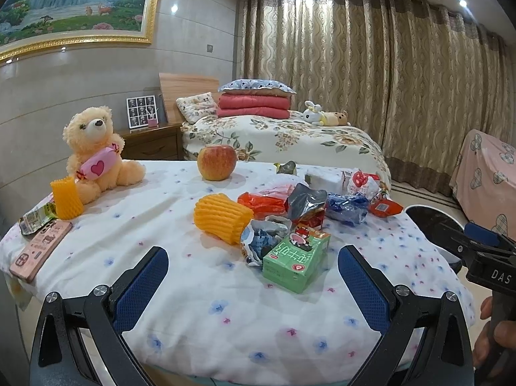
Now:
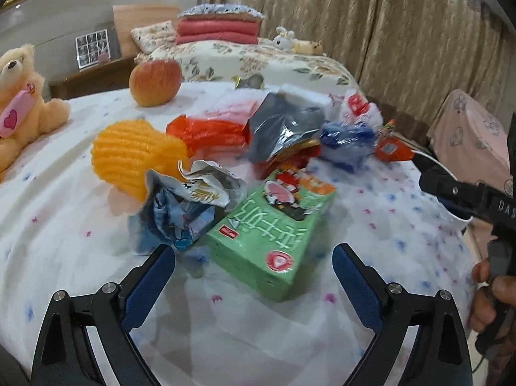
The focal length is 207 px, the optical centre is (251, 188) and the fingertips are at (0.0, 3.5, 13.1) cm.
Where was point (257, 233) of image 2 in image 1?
[287, 256]
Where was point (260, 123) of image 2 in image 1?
[294, 199]
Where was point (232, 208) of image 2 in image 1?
[274, 246]
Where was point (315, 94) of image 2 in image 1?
[331, 174]
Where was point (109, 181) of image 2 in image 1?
[204, 228]
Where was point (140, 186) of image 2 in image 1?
[230, 233]
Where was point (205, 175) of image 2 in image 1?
[273, 227]
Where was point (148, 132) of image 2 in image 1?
[232, 203]
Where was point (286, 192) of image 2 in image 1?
[301, 238]
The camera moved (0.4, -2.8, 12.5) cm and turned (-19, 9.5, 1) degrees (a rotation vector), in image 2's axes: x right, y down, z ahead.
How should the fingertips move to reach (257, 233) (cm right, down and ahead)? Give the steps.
Same point in image 1: (287, 256)
Lens distortion: too large to triangulate
Depth by eye ≈ 10.5 cm
Right of the camera = (x - centre x) · depth / focal length = (257 - 251) · 10.5 / 207 = 0.3 cm
Down from the camera = (y - centre y) · depth / focal length = (233 - 188) · 10.5 / 207 = 2.3 cm
Offset = (right, down, depth) - fingertips = (0.3, 2.3, 10.5) - (0.0, 3.5, 13.1) = (0.3, -1.2, -2.6) cm
Between the fingers? maybe
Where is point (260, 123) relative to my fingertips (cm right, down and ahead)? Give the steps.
Same point in image 1: (294, 199)
Lens distortion: small
Corrected for the turn = (294, 199) rotated by (19, -9.5, -1) degrees = (259, 129)
Disparity in y = 129 - 123 = 6 px, too small to triangulate
Depth by eye ≈ 13.4 cm
Right of the camera ≈ 0.6 cm
Down from the camera ≈ -4.4 cm
Offset = (right, down, depth) - fingertips = (0.6, -4.4, 13.4) - (0.0, 3.5, 13.1) = (0.6, -7.9, 0.3) cm
Between the fingers? no
